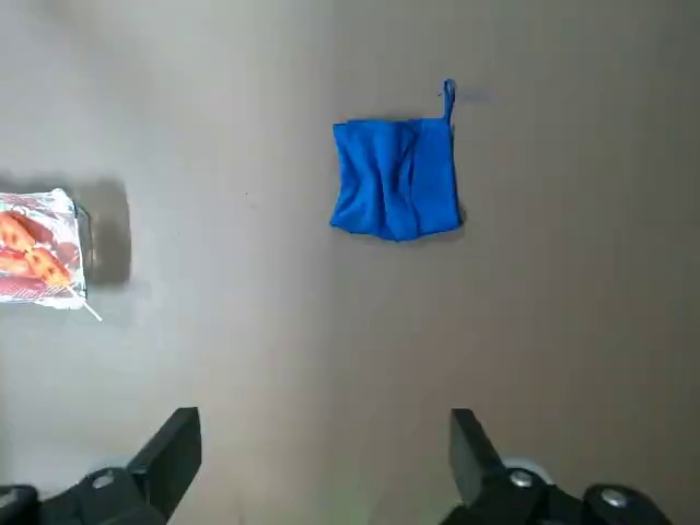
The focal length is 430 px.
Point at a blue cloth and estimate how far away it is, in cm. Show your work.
Position in the image: (397, 196)
Endpoints: (339, 163), (453, 159)
Size in the image = sqrt((453 - 339)**2 + (163 - 159)**2) = 114 px
Actual size ~ 14.3 cm
Depth = focal length * actual size / size in the image = 430 * 14.3 / 114 = 53.9 cm
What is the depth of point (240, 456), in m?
0.636
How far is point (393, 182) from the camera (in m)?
0.530
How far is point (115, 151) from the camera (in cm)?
55.9
